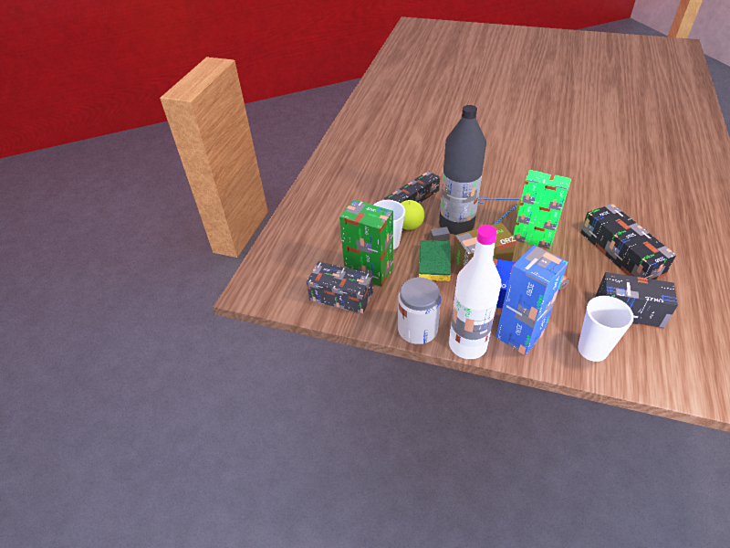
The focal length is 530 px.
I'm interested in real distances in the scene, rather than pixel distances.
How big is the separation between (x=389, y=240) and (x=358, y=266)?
9.4cm

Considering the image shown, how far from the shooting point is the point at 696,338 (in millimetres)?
1044

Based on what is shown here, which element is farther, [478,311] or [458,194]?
[458,194]

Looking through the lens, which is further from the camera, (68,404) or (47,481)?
(68,404)

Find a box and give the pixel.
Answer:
(340,287)

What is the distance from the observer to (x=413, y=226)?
126.6 centimetres

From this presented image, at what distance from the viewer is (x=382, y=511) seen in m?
1.651

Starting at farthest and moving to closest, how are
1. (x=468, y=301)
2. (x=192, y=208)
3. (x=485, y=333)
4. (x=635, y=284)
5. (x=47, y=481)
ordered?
(x=192, y=208) > (x=47, y=481) > (x=635, y=284) > (x=485, y=333) > (x=468, y=301)

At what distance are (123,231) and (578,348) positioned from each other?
2.320 metres

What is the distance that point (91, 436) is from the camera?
187.0 cm

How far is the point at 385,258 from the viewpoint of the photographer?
3.721 feet

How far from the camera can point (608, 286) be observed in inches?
41.26

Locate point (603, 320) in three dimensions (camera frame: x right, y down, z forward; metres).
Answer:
(0.460, 0.089, 1.012)

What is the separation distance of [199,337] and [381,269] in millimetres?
1276

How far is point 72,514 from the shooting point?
1.682m

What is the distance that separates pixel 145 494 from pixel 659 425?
1750 millimetres

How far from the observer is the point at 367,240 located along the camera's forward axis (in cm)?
108.9

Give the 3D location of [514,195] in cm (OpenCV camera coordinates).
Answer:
(39.1, -20.5, 137.7)
